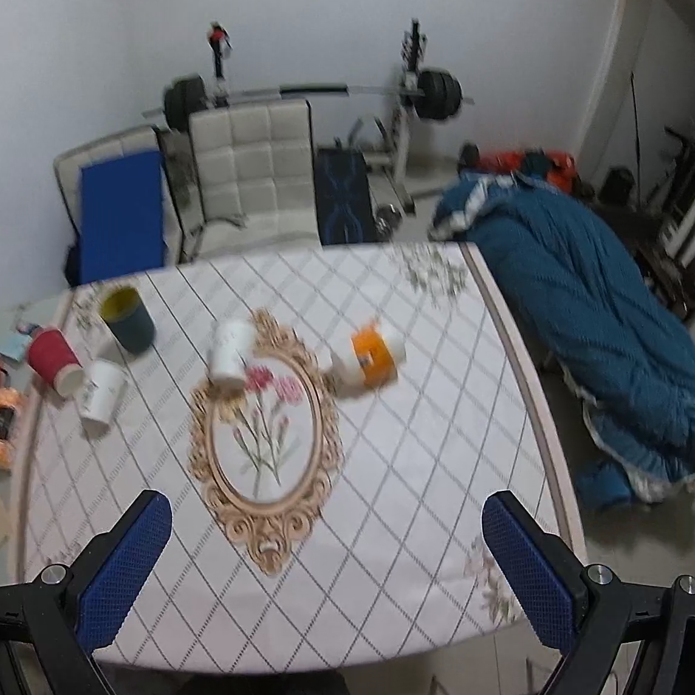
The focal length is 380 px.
The plain white cup @ column 232, row 344 less wide than 3 cm? Write 1 for yes and 0 for no. 0
From this vantage point, how far off is the plain white cup @ column 232, row 344? Measure in centimeters. ~51.1 cm.
Looking at this photo, what's the depth of the red cup @ column 50, row 355? Measure in centimeters. ~49.6 cm.
